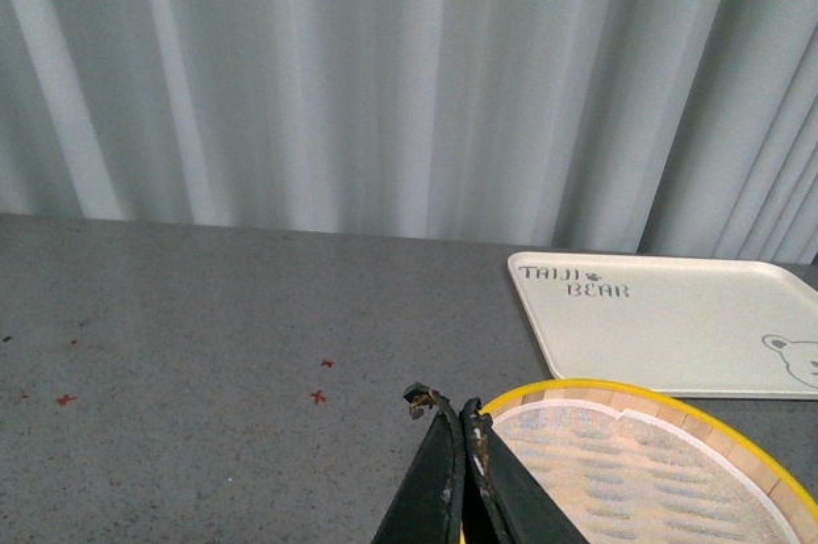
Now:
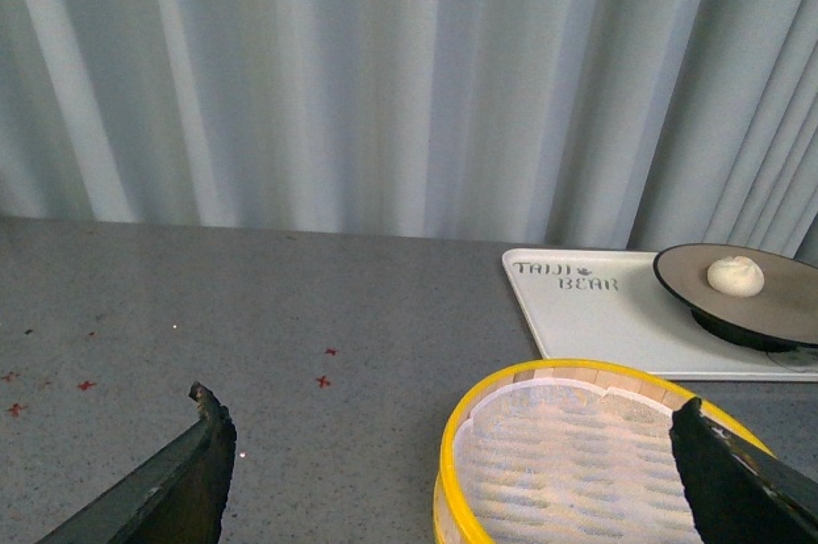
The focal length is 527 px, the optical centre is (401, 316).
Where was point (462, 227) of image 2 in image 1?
[466, 229]
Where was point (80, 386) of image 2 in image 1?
[59, 401]
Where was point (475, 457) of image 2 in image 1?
hidden
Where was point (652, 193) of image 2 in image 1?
[666, 195]
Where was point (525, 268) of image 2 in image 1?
[531, 273]
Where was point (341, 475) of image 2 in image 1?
[335, 503]
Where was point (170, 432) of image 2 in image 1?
[153, 453]
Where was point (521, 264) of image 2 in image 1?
[527, 268]
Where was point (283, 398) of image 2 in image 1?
[275, 416]
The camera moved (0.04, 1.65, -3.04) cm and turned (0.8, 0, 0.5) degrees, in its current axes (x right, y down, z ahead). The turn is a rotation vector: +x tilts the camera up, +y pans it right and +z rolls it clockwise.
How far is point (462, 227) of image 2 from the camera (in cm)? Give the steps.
In image 1: (466, 229)
Lens distortion: small
With the camera's turn undone = (466, 229) rotated by (-0.8, 0, -0.5) degrees = (465, 236)
Shift in y = 236 - 227 = 9 px, too small to triangulate
Depth ≈ 77.8 cm
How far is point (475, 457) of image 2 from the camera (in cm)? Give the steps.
In image 1: hidden, so can't triangulate
Depth ≈ 37.6 cm
